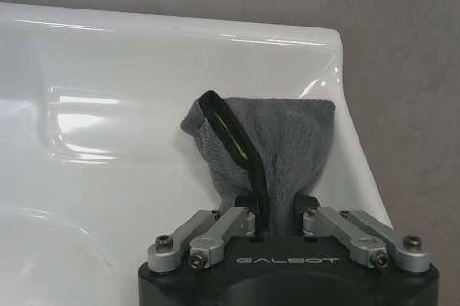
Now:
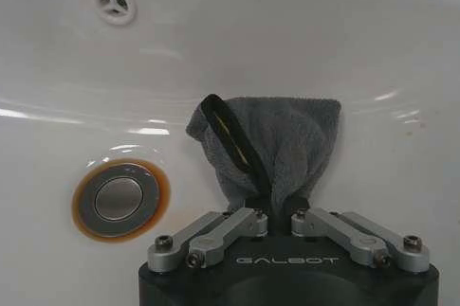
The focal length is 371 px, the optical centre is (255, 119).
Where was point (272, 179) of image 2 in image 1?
moved
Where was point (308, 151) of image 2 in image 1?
moved
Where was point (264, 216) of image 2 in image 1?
moved
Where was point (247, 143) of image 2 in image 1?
moved
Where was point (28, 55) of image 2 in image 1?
out of view
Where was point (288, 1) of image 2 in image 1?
out of view
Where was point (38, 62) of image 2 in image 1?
out of view
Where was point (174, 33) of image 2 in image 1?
out of view
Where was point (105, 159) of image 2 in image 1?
out of view
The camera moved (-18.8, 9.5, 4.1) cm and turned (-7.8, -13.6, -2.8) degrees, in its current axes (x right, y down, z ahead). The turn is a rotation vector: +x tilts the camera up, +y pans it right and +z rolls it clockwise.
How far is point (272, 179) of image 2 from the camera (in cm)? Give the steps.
Match in image 1: it moved, so can't triangulate
Estimated depth ≈ 18.8 cm
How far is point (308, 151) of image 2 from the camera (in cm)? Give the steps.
Match in image 1: it moved, so can't triangulate
Estimated depth ≈ 20.0 cm
